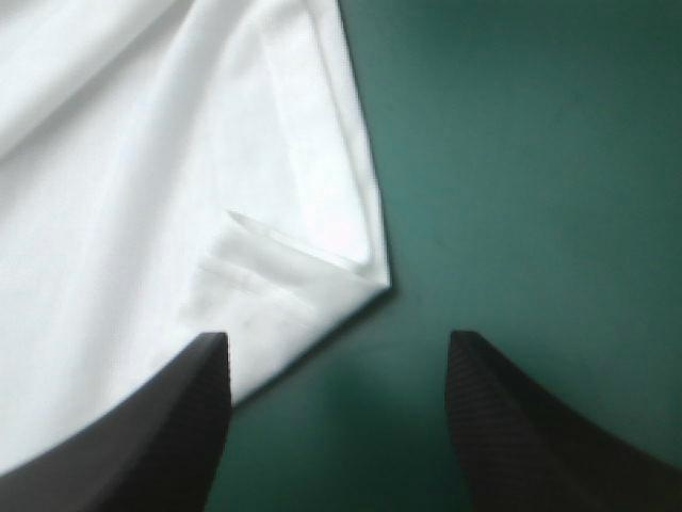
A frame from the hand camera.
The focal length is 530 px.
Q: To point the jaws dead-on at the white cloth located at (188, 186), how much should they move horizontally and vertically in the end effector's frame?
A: Left: 0.056 m; up: 0.018 m
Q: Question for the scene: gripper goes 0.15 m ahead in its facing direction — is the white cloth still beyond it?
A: No
